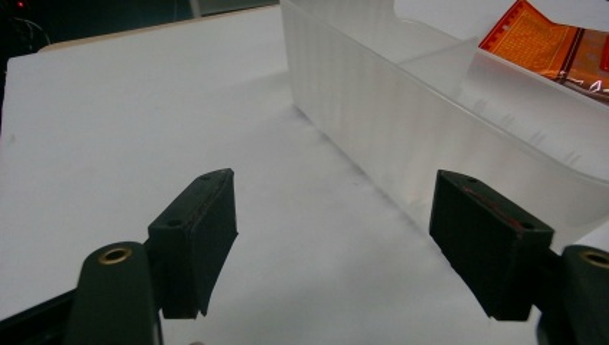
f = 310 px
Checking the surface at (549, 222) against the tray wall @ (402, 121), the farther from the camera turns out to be the tray wall @ (402, 121).
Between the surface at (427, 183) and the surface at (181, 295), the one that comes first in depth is the surface at (181, 295).
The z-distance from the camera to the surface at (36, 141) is 252 mm.
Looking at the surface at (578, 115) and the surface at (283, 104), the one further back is the surface at (283, 104).
